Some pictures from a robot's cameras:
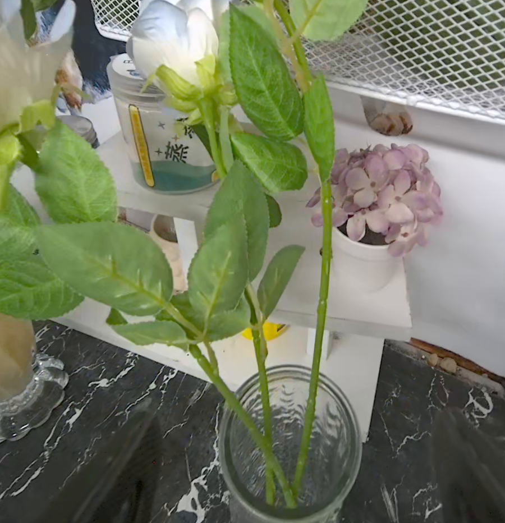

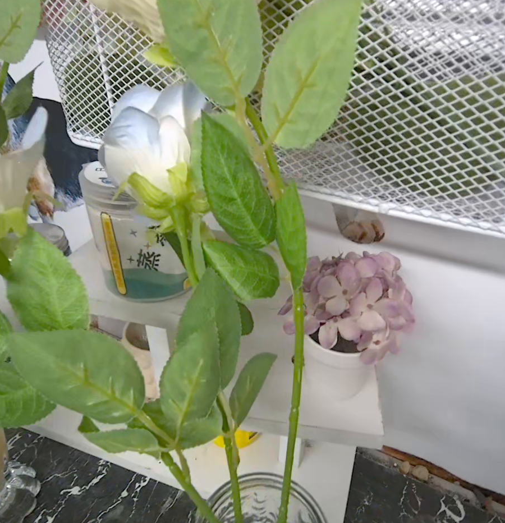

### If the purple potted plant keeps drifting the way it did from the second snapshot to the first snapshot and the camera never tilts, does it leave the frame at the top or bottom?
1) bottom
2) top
2

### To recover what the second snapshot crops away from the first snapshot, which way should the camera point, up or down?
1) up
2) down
2

